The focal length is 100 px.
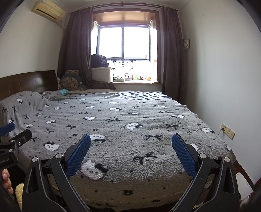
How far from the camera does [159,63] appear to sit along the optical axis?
1.81 m

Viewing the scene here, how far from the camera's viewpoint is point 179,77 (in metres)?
1.70

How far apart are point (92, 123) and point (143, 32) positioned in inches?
109.45

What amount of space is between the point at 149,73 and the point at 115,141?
2.40 meters

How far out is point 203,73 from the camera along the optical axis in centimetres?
123.3

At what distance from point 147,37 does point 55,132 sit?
2854 mm

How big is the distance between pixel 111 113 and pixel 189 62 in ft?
5.82

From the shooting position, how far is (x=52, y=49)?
129.8 centimetres

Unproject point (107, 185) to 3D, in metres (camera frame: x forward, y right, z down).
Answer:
(0.232, -0.068, 0.238)

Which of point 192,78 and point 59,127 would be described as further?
point 192,78

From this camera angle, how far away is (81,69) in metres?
1.69

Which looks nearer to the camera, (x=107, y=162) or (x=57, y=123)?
(x=107, y=162)

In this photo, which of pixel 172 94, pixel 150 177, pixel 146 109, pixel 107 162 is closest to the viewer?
pixel 150 177

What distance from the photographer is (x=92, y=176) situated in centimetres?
24.6

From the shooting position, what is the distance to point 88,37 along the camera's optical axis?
4.806 feet

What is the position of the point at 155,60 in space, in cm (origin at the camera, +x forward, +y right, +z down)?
(196.4, 54.1, -100.5)

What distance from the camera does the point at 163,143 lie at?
406mm

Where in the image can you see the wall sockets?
[228,131]
